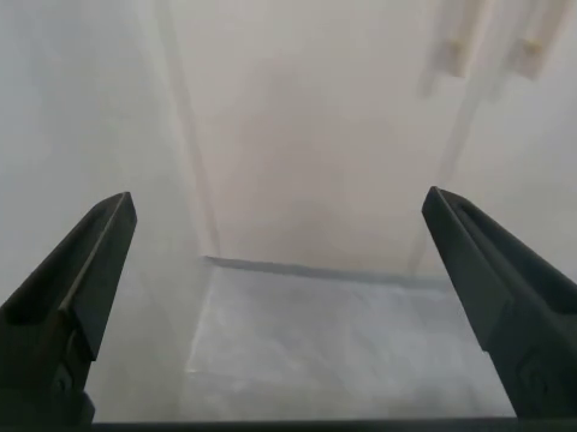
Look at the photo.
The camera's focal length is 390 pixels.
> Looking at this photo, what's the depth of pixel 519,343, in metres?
0.095 metres
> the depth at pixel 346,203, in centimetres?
67.6 centimetres
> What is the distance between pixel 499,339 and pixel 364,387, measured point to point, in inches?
29.2 inches
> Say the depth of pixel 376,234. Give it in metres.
0.727 metres
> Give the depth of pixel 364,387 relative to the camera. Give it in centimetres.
77.2 centimetres
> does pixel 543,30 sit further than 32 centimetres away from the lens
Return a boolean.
true
